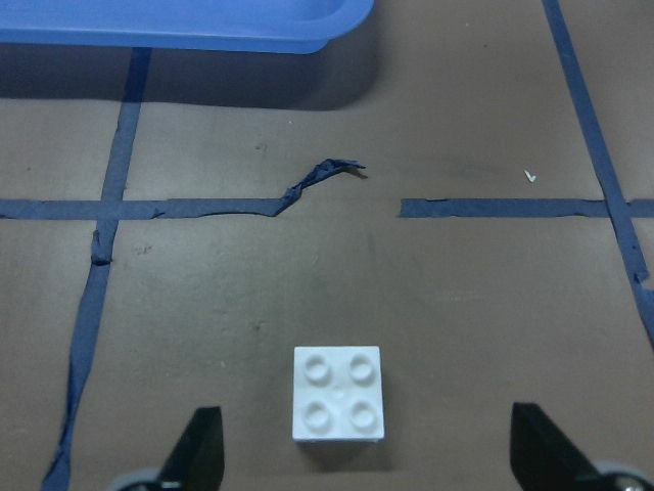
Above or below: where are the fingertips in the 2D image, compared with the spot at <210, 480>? Above
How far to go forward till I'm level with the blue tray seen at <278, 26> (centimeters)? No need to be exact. 9 centimeters
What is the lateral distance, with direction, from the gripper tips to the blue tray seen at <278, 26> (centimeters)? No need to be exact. 4 centimeters to the left
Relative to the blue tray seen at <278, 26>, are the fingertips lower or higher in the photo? Lower
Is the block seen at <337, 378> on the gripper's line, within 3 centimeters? Yes
